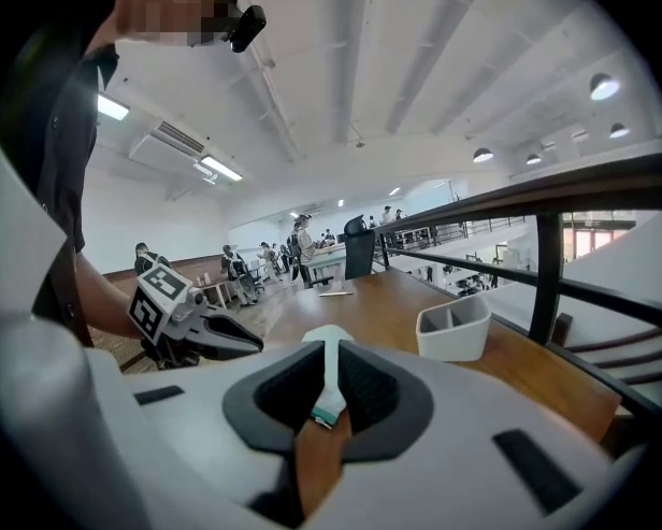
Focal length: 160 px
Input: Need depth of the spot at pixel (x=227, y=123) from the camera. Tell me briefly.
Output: 1.94m from the camera.
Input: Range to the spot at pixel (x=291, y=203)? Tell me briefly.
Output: 4.27m, roughly.
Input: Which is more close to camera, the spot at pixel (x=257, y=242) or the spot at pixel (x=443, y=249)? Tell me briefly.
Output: Should be the spot at pixel (x=443, y=249).
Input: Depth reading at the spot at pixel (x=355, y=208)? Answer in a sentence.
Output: The camera is 5.07m from the spot at pixel (x=355, y=208).
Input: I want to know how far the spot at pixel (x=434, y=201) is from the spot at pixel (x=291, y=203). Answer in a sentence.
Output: My estimate is 4.83m.
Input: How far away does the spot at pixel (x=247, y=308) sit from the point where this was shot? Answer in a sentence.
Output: It's about 3.33m away.
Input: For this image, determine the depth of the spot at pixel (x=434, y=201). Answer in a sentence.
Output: It's roughly 4.91m from the lens.
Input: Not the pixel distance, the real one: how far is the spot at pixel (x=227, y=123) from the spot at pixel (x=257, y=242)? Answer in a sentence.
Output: My estimate is 3.43m.
